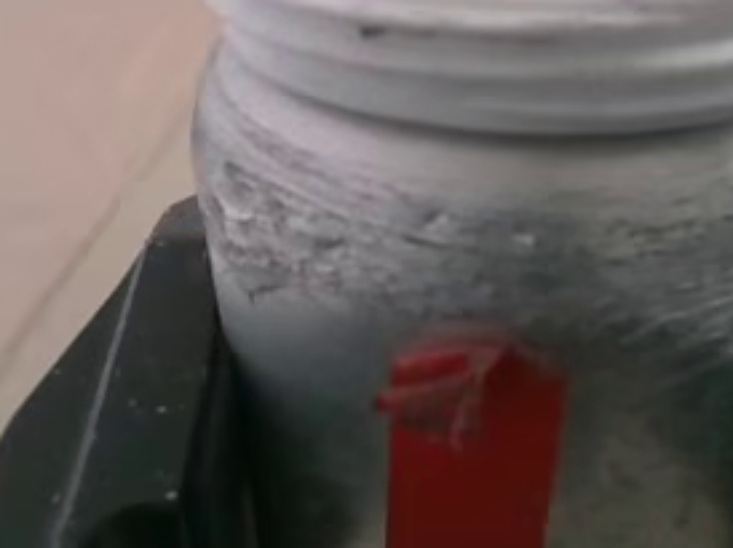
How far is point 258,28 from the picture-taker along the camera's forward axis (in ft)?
0.187

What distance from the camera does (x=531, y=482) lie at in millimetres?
62

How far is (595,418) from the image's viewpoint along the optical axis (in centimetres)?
6.1

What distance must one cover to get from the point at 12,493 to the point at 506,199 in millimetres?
33

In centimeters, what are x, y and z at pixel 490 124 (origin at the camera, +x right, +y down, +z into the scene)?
(0.6, -0.8, 5.3)

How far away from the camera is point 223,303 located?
0.069 meters

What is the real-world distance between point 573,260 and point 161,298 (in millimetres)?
30

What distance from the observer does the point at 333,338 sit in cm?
6.2

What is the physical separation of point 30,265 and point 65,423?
1.147 ft

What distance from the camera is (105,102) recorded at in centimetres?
49.9

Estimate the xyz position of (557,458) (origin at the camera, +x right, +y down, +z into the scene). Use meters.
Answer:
(0.011, 0.010, 0.062)

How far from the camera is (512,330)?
58 millimetres

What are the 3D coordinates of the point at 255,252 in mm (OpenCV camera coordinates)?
(-7, -1, 63)

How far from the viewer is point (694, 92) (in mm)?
54

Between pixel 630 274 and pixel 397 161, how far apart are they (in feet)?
0.045

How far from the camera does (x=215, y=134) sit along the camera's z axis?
6.3 centimetres

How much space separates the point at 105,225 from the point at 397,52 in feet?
1.218
